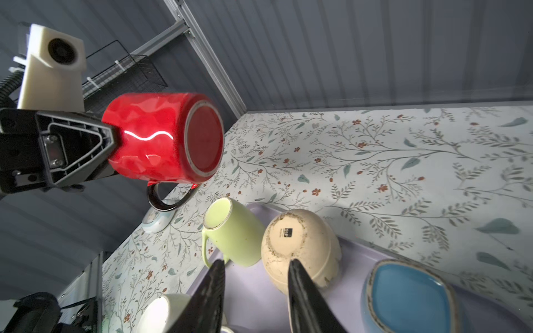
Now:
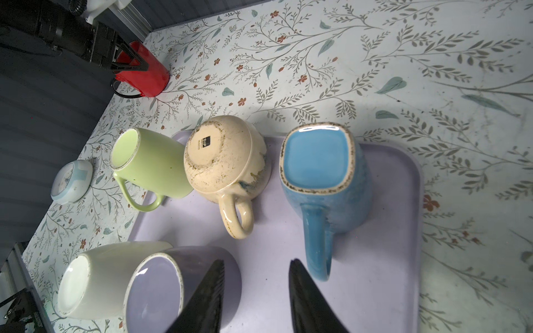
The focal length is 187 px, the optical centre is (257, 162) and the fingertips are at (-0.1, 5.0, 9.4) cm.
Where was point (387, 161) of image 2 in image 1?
[496, 321]
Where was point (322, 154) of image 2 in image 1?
[419, 305]
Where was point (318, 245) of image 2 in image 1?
out of view
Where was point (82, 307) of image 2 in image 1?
out of view
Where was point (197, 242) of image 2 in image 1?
[249, 324]
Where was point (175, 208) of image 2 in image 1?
[236, 276]
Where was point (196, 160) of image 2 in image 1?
[276, 247]
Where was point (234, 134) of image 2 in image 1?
[316, 234]
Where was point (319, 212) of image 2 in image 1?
out of view
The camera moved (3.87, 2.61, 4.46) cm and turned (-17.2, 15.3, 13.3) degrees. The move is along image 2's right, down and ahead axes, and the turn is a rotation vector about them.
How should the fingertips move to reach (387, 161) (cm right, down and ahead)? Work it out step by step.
Match in image 1: (496, 321)
Lens distortion: small, but non-square pixels can throw off triangulation
Depth ~ 19.9 cm
Right of the camera = (x - centre x) * depth / focal length = (387 - 257) * 19.9 / 187 = 13.8 cm
Down from the camera = (y - centre y) * depth / focal length = (161 - 162) * 19.9 / 187 = -0.1 cm
Offset = (right, down, depth) - fingertips = (13.8, -0.1, 19.9) - (-0.1, 5.0, 9.4) = (13.9, -5.1, 10.5) cm
Would closing now pinch that exact spot? no
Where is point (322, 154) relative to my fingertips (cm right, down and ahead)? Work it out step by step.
Match in image 1: (419, 305)
Lens distortion: small, but non-square pixels can throw off triangulation
Depth ~ 12.7 cm
Right of the camera = (x - centre x) * depth / focal length = (322 - 257) * 12.7 / 187 = 4.4 cm
Down from the camera = (y - centre y) * depth / focal length = (154 - 162) * 12.7 / 187 = -0.5 cm
Offset = (right, down, depth) - fingertips = (4.4, -0.5, 12.7) - (-0.1, 5.0, 9.4) = (4.5, -5.5, 3.3) cm
Would closing now pinch that exact spot? no
